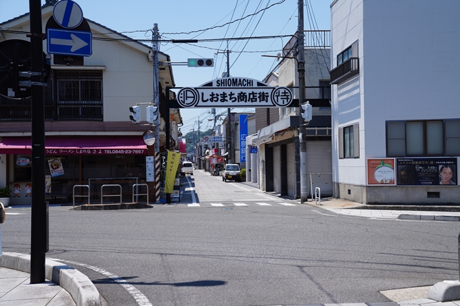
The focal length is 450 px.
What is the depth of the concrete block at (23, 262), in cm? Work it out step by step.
Endpoints: (22, 253), (22, 271)
Actual span ~ 29.9 cm
Span in pixels = 271 - 253 = 18 px
Depth = focal length * actual span / span in pixels = 450 * 29.9 / 18 = 747.5 cm
